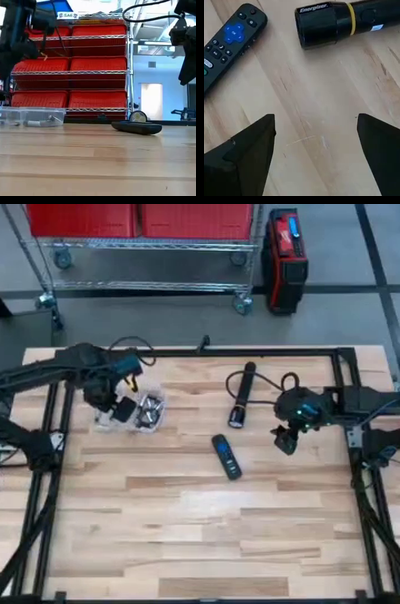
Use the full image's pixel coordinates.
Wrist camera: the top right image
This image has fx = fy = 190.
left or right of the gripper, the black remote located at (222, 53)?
left
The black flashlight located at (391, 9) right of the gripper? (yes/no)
yes
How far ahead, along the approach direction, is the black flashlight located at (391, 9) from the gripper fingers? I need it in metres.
0.13 m
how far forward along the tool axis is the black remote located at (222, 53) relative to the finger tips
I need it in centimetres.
13 cm
